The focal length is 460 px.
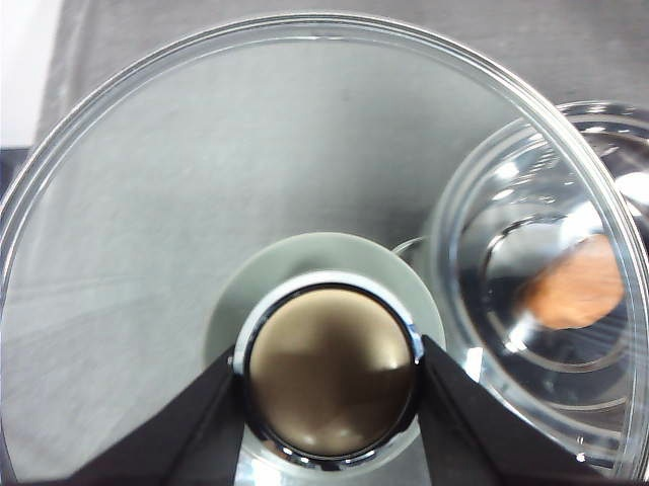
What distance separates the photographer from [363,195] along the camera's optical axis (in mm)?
482

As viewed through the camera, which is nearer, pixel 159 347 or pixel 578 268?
pixel 578 268

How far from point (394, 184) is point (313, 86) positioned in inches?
5.99

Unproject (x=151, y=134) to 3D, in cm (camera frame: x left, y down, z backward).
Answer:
(21.1, -12.3, -52.5)

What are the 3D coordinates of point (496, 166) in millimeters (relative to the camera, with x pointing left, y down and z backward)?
(-120, -57, -348)

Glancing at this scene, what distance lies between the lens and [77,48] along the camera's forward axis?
0.569 metres

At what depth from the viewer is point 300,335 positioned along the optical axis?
104mm

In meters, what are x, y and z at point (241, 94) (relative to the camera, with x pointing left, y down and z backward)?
(0.110, -0.170, -0.530)

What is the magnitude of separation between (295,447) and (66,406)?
17.22 inches

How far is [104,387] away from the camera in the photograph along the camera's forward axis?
0.446 m

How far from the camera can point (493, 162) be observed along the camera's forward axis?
34.4cm

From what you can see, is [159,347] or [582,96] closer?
[159,347]

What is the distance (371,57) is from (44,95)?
1.294 ft

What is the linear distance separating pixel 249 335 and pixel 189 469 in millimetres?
29

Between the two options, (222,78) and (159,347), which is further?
(222,78)

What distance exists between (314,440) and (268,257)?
0.157 feet

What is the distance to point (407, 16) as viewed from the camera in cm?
54.1

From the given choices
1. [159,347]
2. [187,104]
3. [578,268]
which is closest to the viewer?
[578,268]

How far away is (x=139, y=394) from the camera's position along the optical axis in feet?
1.448

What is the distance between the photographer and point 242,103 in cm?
52.7

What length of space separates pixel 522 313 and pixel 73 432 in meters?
0.428

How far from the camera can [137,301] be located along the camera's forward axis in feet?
1.538

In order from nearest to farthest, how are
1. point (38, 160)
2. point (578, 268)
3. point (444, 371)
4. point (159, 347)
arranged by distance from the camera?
point (444, 371) < point (38, 160) < point (578, 268) < point (159, 347)
